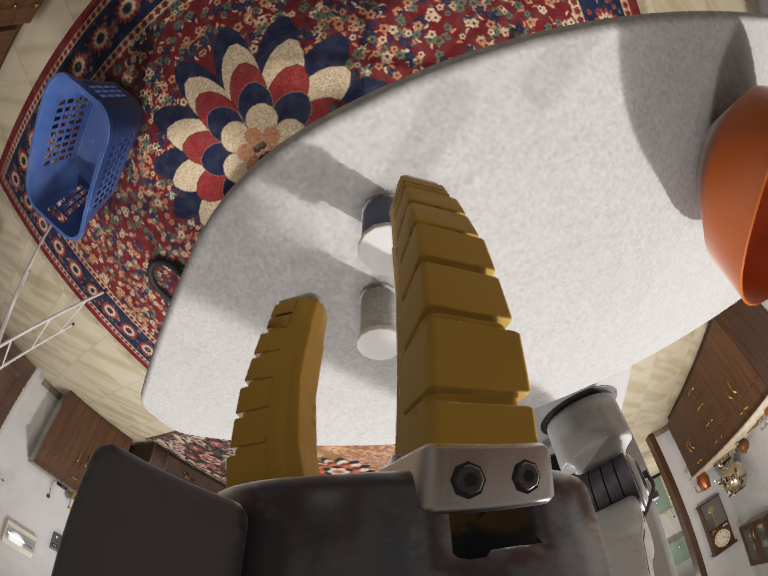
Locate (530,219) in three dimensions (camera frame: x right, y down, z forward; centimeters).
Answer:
(10.1, -4.7, 20.8)

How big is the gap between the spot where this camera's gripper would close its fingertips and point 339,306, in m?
0.114

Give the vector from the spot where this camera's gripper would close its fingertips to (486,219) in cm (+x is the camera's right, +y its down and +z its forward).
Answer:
(6.7, -4.7, 6.7)

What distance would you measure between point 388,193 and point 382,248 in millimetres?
49

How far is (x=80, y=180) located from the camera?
3.035 ft

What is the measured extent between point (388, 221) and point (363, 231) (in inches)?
0.62

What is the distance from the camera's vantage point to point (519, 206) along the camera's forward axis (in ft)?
0.665

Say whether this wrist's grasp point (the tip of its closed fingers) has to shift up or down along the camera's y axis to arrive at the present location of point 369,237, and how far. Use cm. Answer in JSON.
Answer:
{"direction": "up", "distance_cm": 2.6}

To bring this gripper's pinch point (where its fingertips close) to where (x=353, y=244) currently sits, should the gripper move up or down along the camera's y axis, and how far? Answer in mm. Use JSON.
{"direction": "up", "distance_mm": 31}

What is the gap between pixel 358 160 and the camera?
184mm

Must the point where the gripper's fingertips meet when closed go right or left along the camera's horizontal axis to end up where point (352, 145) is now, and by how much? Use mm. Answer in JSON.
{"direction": "left", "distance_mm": 20}

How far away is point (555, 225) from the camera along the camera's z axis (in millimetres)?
211

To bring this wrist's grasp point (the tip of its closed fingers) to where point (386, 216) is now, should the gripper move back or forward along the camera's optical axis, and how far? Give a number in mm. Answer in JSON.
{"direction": "forward", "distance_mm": 26}

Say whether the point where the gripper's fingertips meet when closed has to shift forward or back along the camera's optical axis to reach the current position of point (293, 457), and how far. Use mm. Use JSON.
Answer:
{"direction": "back", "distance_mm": 61}

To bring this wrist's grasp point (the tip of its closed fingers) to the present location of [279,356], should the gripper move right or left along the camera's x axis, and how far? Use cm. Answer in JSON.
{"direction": "left", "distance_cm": 4.0}

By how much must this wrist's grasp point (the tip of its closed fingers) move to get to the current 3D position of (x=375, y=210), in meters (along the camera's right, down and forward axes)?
(-0.006, -0.044, 0.036)

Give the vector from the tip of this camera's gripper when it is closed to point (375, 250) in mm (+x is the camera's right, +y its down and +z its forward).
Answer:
(-6, -20, 23)

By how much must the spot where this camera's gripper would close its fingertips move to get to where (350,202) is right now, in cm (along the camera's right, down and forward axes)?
(-2.2, -5.5, 5.9)

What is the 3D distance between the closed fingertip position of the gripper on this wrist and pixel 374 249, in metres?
0.031

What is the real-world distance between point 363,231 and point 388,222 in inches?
0.72
